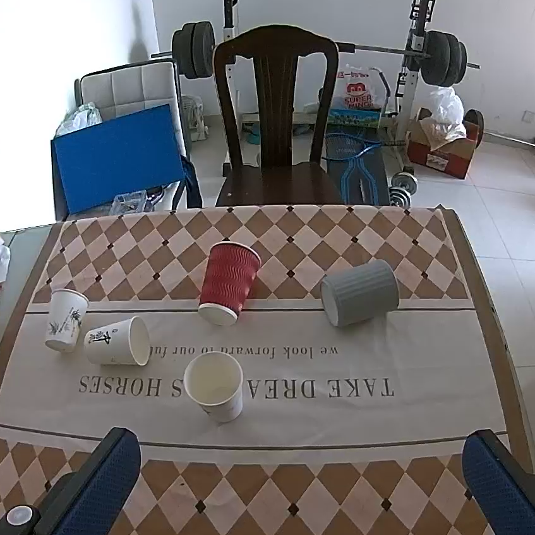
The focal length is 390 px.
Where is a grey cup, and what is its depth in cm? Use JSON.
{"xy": [364, 292], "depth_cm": 56.2}
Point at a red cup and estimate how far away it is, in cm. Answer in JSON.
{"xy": [231, 269], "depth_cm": 58.5}
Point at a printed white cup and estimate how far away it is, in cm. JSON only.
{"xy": [69, 306], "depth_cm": 55.6}
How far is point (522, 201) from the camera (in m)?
1.986
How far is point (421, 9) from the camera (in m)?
1.457
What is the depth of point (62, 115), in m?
1.072
